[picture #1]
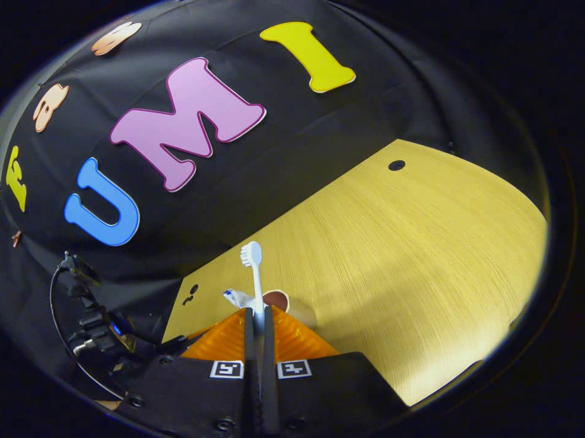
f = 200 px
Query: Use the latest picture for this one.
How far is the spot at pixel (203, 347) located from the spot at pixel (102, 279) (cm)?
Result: 88.8
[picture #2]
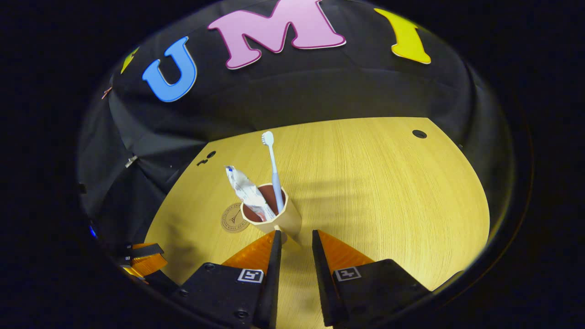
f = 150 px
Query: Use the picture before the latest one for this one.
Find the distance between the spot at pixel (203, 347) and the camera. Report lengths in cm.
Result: 7.4
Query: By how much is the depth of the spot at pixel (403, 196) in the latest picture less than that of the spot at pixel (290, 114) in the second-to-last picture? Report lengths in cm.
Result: 23.4
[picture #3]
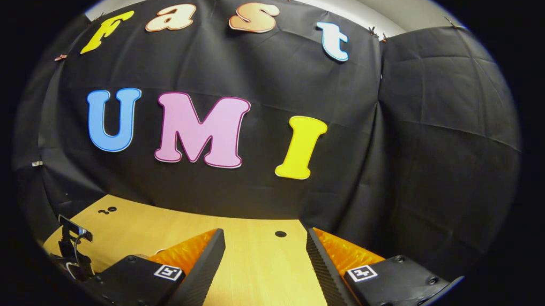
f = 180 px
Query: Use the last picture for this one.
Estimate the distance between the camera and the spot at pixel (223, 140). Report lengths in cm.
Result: 62.1
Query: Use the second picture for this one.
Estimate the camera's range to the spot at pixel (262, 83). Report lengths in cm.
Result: 38.6
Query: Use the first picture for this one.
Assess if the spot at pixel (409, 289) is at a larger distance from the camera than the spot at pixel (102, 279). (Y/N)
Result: N
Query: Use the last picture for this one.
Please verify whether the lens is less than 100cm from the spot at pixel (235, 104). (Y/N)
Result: Y
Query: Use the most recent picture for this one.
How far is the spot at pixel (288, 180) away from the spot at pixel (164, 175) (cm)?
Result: 53.2
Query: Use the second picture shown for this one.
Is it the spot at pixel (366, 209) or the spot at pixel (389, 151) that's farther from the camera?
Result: spot at pixel (389, 151)
